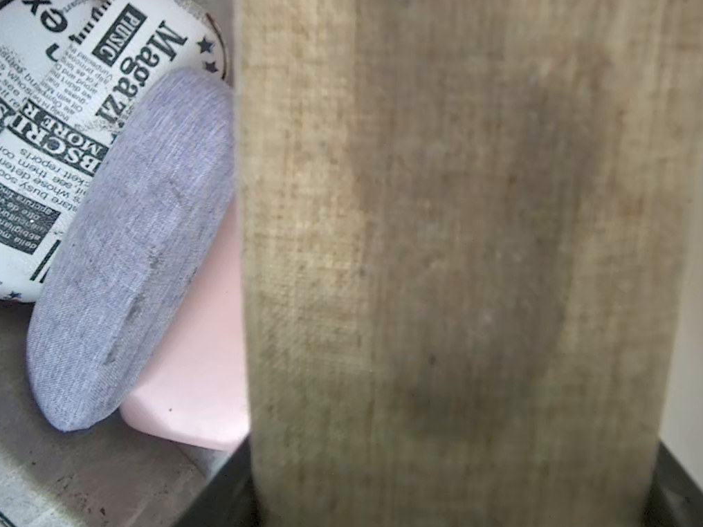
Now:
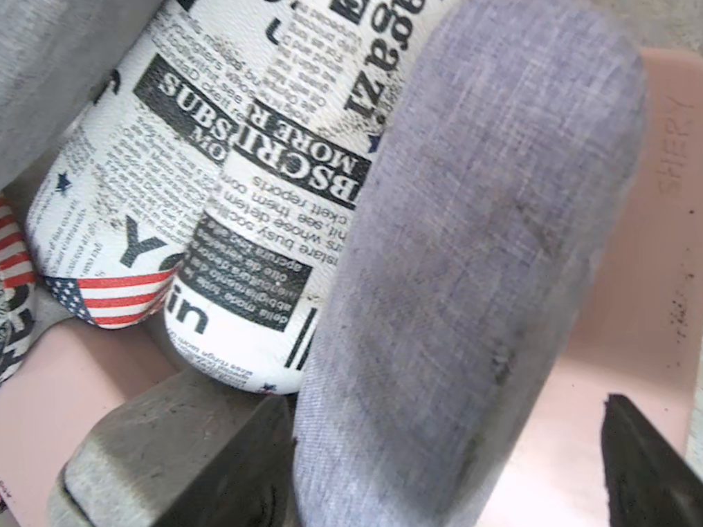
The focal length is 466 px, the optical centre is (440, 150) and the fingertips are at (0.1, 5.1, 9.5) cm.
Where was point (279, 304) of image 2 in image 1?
[30, 235]
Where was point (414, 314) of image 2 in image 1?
[114, 233]
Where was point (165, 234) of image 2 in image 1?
out of view
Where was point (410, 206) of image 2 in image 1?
[121, 177]
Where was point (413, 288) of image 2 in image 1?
[115, 220]
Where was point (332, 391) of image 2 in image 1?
[61, 284]
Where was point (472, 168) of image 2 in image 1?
[154, 161]
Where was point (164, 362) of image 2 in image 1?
out of view
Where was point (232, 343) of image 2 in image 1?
out of view
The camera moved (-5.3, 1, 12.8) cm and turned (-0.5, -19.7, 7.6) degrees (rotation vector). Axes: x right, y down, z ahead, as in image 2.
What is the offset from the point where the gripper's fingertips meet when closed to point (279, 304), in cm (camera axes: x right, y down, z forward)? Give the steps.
In image 1: (30, 235)
Lens distortion: small
With the camera's turn undone = (30, 235) rotated by (0.5, 19.7, -7.6) degrees = (266, 249)
Disparity in y = 249 - 304 = -55 px
Pixels from centre = 249 - 150 = 99 px
Depth = (focal length * move down - pixels from centre * move ahead) / disparity = (466 * 1 - 99 * 12.8) / (-55) = (466 - 1267.2) / (-55) = -801.2 / (-55) = 14.6 cm
Right of the camera ≈ -5.0 cm
Down from the camera ≈ 4.5 cm
From the fingertips = (right, down, depth) - fingertips = (-5.0, 4.5, 14.6) - (0.1, 5.1, 9.5) = (-5.1, -0.6, 5.1) cm
Is that point where the fingertips would close? no
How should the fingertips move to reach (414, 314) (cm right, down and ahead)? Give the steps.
In image 1: (114, 233)
Lens distortion: small
With the camera's turn undone = (114, 233) rotated by (0.5, 19.7, -7.6) degrees = (323, 243)
Disparity in x = 323 - 414 = -91 px
Pixels from centre = 323 - 440 = -117 px
Depth = (focal length * move right - pixels from centre * move ahead) / disparity = (466 * (-5.3) - (-117) * 12.8) / (-91) = (-2469.8 - (-1497.6)) / (-91) = -972.2 / (-91) = 10.7 cm
Right of the camera ≈ -0.6 cm
Down from the camera ≈ 3.5 cm
From the fingertips = (right, down, depth) - fingertips = (-0.6, 3.5, 10.7) - (0.1, 5.1, 9.5) = (-0.7, -1.6, 1.2) cm
Is that point where the fingertips would close? no
